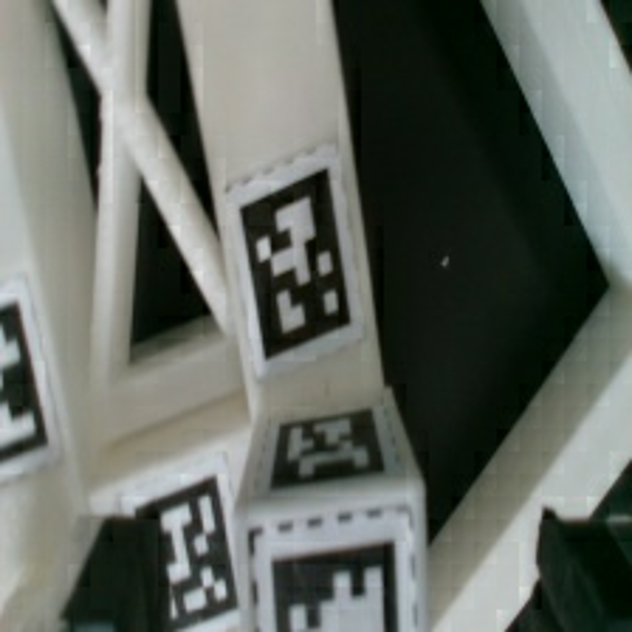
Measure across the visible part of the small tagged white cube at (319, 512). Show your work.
Physical size ≈ 3.0 cm
Opposite edges: (238, 512), (424, 512)
Size in the image = 424 - 238 = 186 px
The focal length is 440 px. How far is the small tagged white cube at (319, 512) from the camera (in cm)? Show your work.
Distance = focal length × physical size / size in the image = 440 × 3.0 / 186 = 7.1 cm
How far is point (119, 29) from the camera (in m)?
0.104
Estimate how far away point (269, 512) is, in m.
0.072
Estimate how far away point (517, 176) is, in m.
0.194
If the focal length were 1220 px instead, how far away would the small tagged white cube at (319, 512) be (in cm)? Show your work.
Distance = focal length × physical size / size in the image = 1220 × 3.0 / 186 = 19.7 cm
